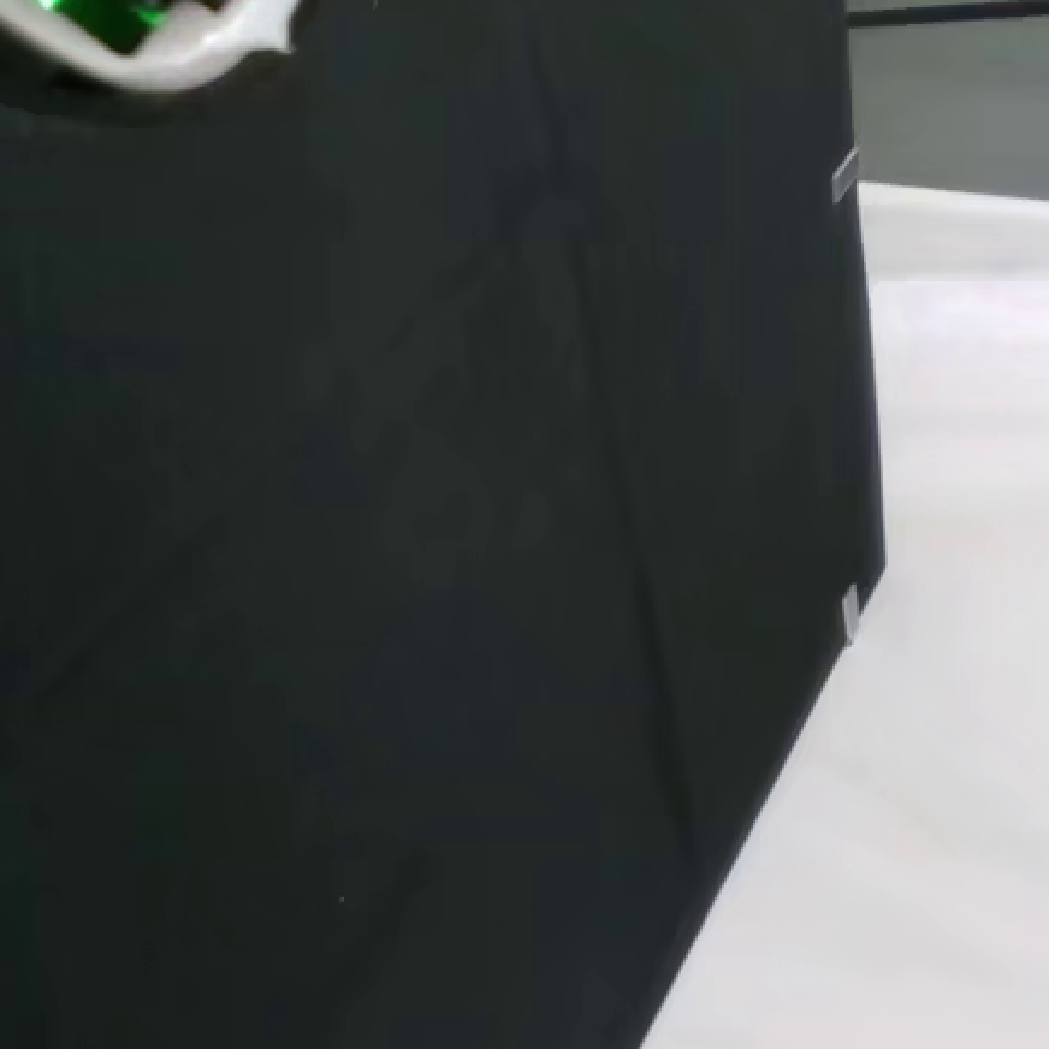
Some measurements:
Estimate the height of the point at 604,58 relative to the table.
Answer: 0mm
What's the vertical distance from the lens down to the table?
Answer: 315mm
